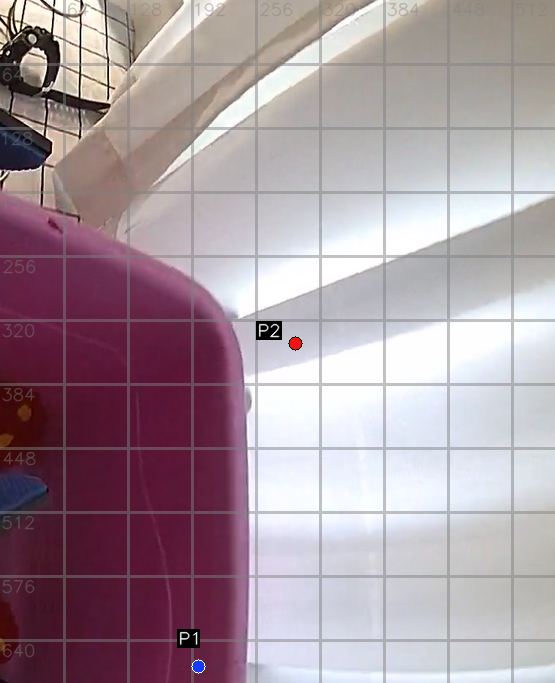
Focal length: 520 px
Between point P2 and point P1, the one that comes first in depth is point P1.
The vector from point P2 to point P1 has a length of 180 millimeters.
